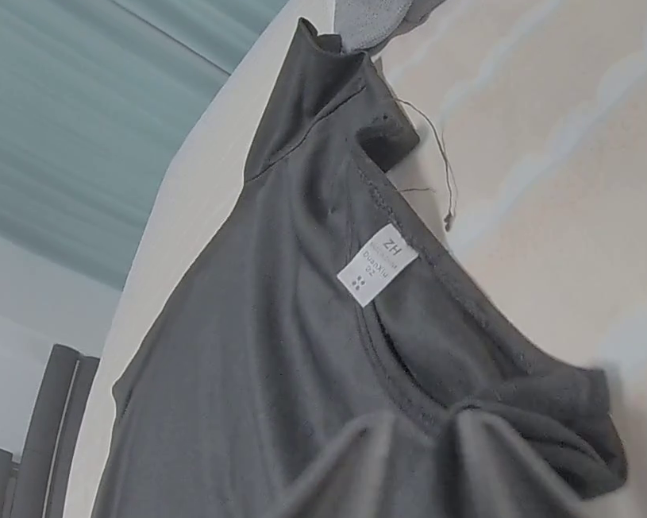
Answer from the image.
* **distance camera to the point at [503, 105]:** 0.17 metres.
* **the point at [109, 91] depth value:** 1.66 metres.
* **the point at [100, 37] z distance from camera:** 1.47 metres.
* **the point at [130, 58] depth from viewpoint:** 1.54 metres.
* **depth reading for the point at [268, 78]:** 0.66 metres.
